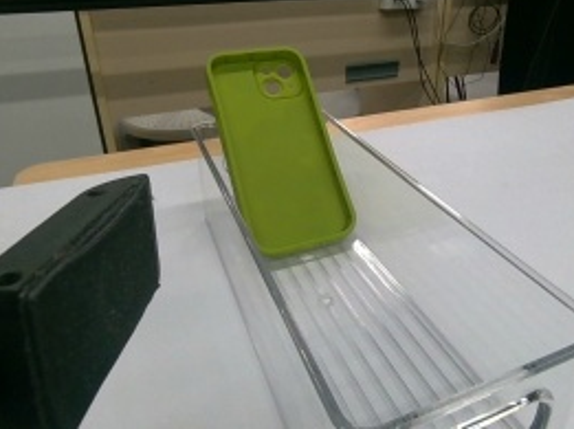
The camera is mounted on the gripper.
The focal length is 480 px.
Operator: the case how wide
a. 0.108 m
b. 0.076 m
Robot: b.
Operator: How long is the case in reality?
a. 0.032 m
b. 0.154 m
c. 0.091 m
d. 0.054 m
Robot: b.
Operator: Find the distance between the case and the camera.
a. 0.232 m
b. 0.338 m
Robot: b.
